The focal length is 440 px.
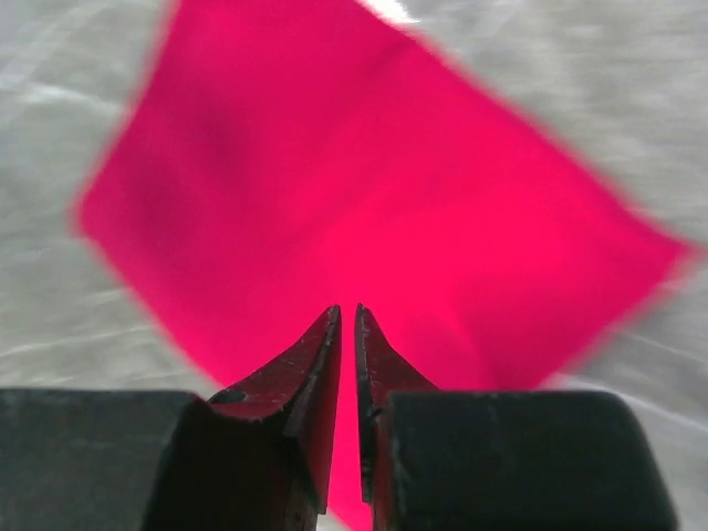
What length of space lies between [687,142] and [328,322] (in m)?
0.174

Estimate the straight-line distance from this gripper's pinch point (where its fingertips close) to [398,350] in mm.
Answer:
94

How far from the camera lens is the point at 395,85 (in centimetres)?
20.9

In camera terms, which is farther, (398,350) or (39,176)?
(39,176)

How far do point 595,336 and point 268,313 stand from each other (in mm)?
177

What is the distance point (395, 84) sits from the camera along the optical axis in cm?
20.9

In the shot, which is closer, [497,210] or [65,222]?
[497,210]

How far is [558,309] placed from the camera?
0.682 feet

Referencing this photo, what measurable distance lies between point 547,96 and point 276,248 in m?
0.160

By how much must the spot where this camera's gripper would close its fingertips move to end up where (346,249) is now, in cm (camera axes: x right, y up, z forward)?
(-0.3, 2.6, 8.7)

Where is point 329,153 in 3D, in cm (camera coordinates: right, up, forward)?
(-1.8, 5.7, 22.7)

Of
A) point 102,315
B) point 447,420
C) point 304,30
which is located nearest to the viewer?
point 447,420

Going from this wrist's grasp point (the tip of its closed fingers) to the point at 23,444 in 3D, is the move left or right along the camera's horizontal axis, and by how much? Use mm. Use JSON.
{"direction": "left", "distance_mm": 20}

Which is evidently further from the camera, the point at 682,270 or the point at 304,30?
the point at 304,30

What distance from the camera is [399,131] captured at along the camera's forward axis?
211mm

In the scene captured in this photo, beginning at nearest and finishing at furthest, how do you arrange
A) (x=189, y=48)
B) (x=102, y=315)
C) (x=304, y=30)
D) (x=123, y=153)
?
(x=304, y=30) < (x=189, y=48) < (x=123, y=153) < (x=102, y=315)

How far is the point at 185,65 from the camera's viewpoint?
25.0 centimetres

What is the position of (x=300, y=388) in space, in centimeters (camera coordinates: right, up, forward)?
(-1.2, -2.3, 8.1)

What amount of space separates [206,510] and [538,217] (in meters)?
0.190

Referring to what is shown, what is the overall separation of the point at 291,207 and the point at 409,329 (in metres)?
0.093

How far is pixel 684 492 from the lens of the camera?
203 millimetres

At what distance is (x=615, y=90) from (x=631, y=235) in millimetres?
64

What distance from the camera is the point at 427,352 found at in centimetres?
23.0

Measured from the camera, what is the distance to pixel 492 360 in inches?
8.66

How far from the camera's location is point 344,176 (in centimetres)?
22.7

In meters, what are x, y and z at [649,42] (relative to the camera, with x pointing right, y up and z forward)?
(0.123, 0.094, 0.184)

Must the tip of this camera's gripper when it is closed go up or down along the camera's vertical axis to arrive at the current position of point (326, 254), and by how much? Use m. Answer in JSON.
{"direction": "up", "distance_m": 0.023}
